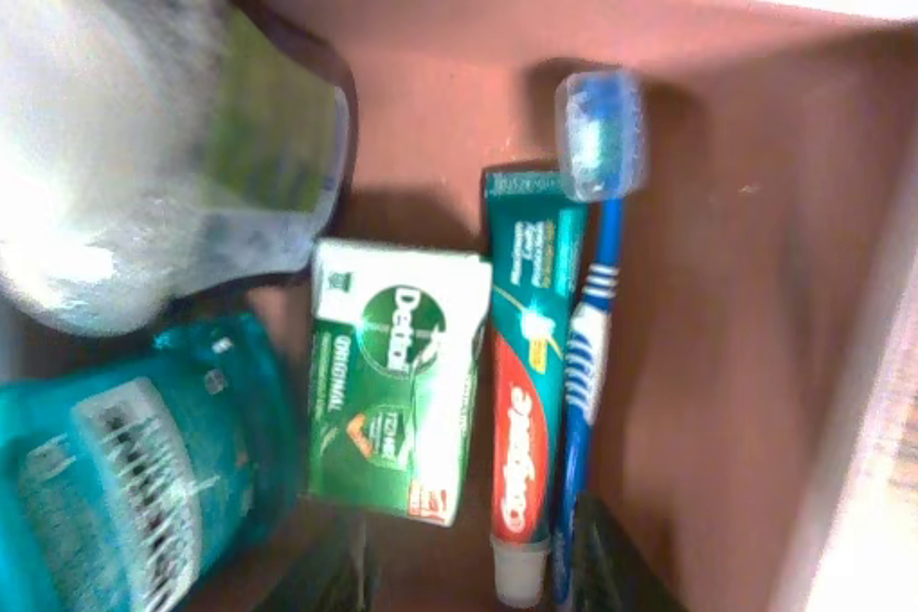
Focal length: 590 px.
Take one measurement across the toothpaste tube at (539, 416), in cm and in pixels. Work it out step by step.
True size ≈ 14.1 cm
Endpoints: (534, 174), (543, 583)
Apparent size = √((543 − 534)² + (583 − 174)²) = 409 px
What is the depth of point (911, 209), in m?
0.106
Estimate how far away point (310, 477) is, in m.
0.192
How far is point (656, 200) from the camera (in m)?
0.193
